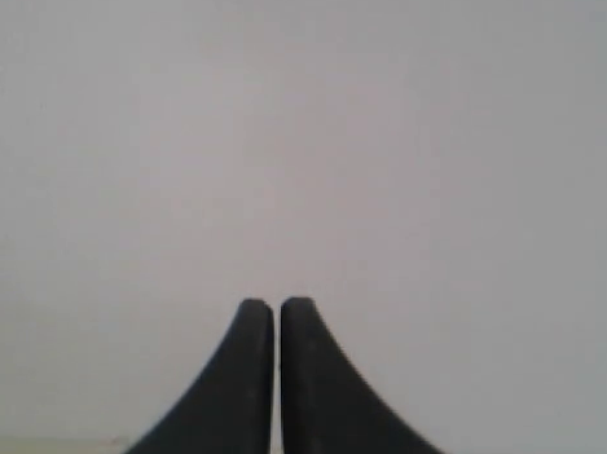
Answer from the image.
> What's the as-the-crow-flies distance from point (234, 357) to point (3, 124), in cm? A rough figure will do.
69
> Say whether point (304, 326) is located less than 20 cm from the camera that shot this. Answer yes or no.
Yes
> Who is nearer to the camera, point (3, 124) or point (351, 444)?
point (351, 444)
